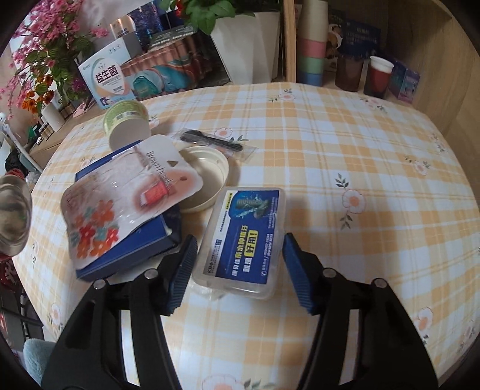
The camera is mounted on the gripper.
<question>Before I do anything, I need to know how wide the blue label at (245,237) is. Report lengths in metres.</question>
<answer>0.037 m.</answer>
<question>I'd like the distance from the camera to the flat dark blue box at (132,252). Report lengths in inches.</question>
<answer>5.1 in.</answer>
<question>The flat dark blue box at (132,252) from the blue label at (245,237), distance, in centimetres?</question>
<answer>9.7 cm.</answer>
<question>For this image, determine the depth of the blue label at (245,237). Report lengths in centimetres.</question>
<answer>11.2 cm.</answer>
